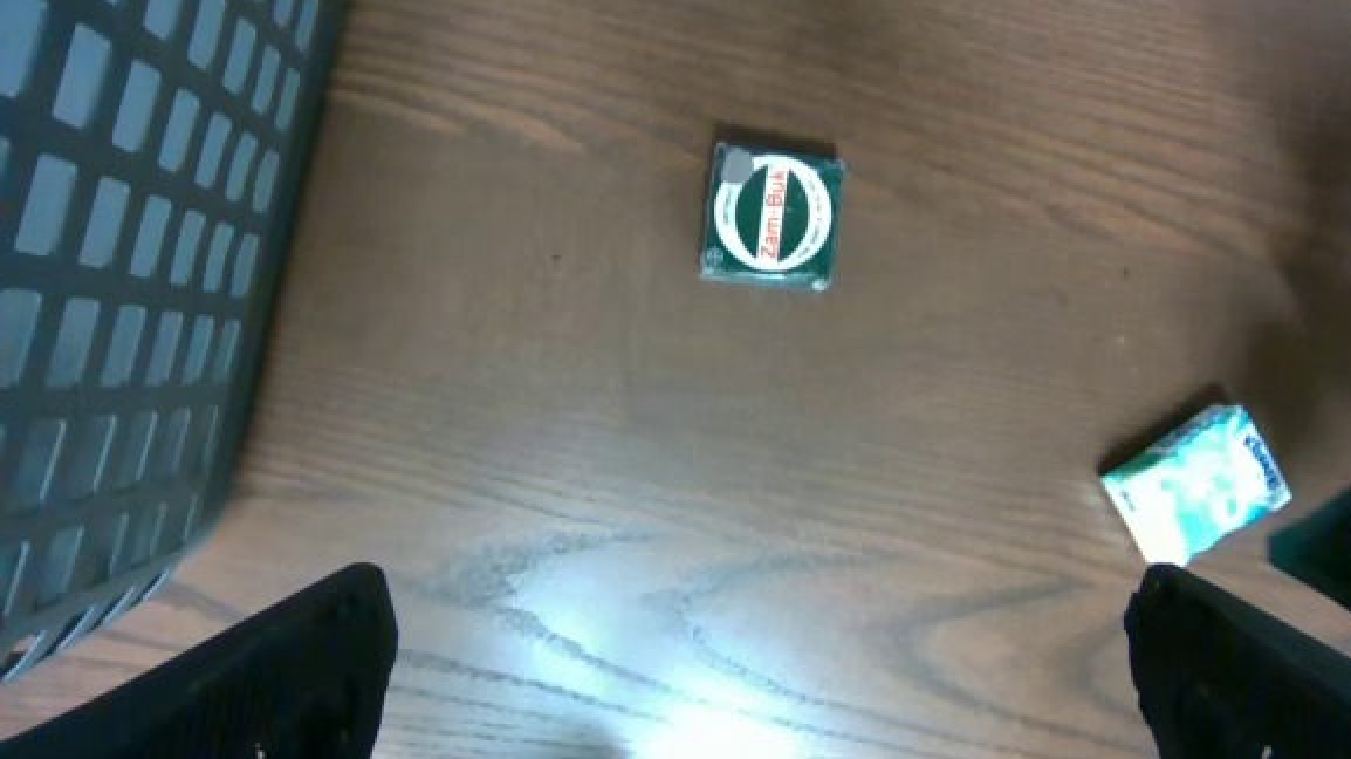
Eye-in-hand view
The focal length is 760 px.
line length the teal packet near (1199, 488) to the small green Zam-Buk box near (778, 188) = 25 cm
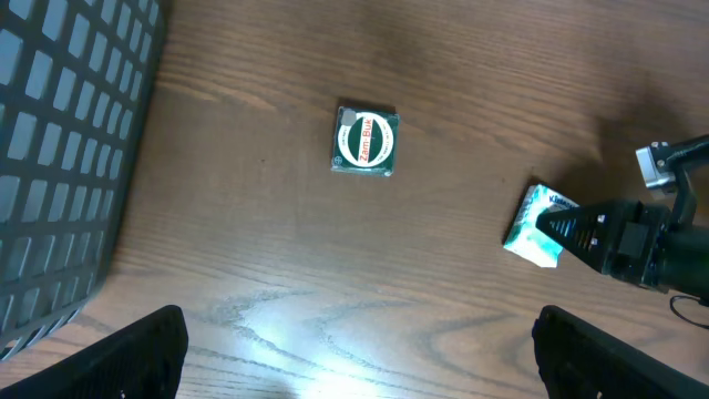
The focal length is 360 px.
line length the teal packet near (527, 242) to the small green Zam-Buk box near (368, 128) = 20 cm
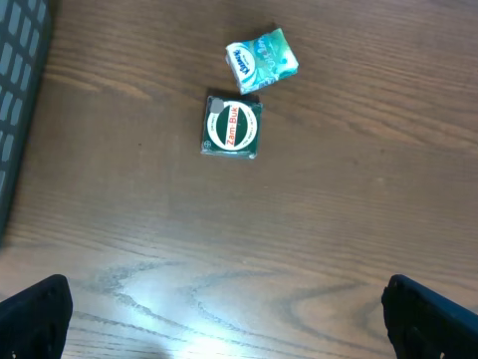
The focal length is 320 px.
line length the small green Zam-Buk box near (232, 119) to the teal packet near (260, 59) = 7 cm
